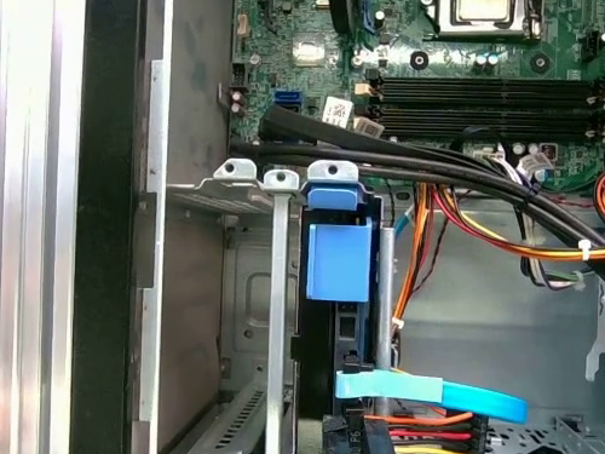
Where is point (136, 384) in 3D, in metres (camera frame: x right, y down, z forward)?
(-0.055, 0.052, 0.160)

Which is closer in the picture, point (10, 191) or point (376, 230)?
point (376, 230)

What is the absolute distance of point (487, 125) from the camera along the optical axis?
292 mm

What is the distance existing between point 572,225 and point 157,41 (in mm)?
199

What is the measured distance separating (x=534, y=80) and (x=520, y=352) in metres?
0.18

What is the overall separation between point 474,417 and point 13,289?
1.062 ft

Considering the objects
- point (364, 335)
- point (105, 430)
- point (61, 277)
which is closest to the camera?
point (105, 430)

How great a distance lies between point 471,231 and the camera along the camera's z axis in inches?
9.08

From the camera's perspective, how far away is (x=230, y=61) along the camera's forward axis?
1.048ft

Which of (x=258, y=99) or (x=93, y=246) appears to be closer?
(x=93, y=246)

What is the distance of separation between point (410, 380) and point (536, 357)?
19.4cm

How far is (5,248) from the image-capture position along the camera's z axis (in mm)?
348

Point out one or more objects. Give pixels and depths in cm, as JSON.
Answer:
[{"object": "disk", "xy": [336, 262], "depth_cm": 16.6}]

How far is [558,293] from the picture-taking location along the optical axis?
30.6 centimetres

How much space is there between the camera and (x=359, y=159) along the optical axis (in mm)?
238

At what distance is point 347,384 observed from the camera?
160mm

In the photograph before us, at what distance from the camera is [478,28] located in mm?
299

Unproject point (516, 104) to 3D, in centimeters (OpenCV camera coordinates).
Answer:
(13.3, -7.6, 29.3)
